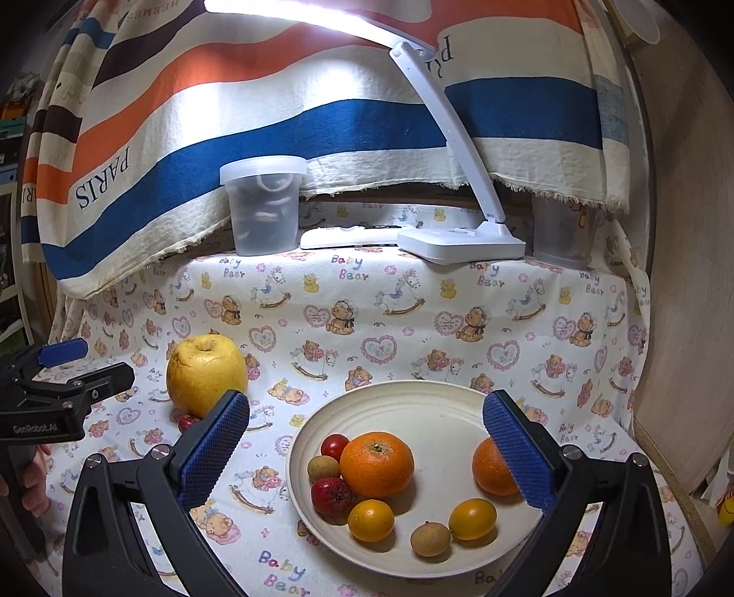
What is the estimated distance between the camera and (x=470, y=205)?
0.350m

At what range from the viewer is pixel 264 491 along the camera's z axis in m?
0.169

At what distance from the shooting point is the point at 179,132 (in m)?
0.217

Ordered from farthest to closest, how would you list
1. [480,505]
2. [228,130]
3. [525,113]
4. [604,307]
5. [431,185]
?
[431,185], [228,130], [604,307], [525,113], [480,505]

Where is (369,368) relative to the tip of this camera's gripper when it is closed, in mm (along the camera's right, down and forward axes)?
(2, 26, 165)

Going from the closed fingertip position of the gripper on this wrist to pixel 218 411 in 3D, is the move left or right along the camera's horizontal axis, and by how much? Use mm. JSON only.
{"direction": "left", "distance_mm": 54}

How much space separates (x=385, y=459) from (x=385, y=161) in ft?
1.011

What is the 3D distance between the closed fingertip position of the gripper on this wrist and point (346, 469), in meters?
0.073

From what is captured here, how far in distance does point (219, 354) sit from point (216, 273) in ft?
0.332

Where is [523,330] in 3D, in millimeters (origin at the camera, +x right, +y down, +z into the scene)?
(162, 21, 260)

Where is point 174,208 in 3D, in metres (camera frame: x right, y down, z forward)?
(-0.217, -0.113, 0.247)

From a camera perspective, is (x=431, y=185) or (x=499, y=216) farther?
(x=431, y=185)

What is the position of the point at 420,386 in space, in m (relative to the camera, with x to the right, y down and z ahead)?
(0.053, 0.076, 0.269)

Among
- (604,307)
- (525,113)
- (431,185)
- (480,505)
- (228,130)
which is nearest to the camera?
(480,505)

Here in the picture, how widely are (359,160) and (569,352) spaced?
311 millimetres

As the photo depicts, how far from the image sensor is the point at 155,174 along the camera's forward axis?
22.6 cm

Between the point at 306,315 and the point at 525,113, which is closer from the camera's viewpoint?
the point at 525,113

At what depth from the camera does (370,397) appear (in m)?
0.260

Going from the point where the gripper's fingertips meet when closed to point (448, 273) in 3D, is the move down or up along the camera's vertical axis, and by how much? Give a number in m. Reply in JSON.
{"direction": "up", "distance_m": 0.071}

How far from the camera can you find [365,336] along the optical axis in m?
0.286

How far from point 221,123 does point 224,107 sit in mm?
24

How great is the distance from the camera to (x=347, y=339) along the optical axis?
11.36 inches

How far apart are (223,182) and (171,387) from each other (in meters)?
0.223

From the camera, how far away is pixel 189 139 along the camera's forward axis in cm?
22.8

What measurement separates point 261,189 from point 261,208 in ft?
0.068

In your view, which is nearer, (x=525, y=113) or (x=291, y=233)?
(x=525, y=113)

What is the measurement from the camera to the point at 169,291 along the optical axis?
0.300m
